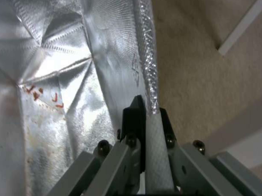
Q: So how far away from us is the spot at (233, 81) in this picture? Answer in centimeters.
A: 53.1 cm
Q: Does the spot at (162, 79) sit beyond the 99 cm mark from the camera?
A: no
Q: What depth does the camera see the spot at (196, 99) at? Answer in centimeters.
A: 43.9 cm
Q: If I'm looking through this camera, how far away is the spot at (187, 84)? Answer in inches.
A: 18.1 in
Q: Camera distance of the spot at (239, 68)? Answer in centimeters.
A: 57.9 cm
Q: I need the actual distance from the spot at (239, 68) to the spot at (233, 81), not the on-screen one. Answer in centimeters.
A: 8.8 cm
